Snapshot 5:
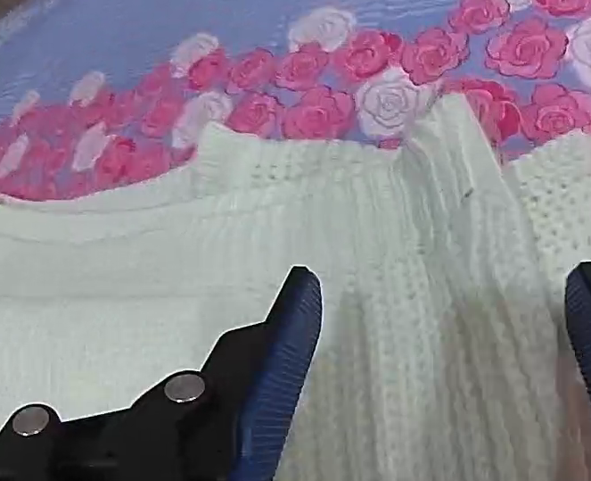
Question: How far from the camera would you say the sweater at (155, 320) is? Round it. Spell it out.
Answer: Eighteen centimetres.

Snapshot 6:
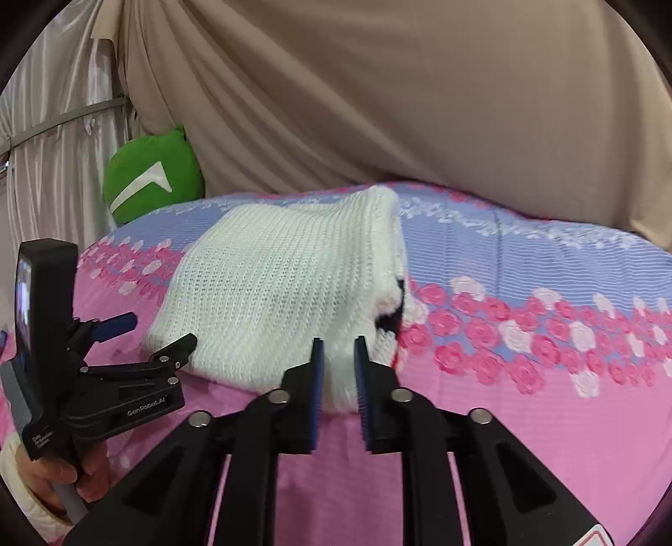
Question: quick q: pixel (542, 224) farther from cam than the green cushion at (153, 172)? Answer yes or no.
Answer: No.

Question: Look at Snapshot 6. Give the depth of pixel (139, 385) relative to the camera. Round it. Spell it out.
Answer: Eleven centimetres.

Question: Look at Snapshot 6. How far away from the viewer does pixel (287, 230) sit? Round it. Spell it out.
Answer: Twenty-four centimetres.

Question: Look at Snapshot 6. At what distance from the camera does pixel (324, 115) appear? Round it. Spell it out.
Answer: Forty centimetres.

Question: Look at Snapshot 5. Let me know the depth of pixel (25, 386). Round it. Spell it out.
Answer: Nineteen centimetres.

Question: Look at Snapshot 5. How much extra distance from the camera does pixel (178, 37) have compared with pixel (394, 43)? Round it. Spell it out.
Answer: Ten centimetres.

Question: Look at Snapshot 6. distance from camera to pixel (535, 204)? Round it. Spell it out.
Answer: Thirty-six centimetres.

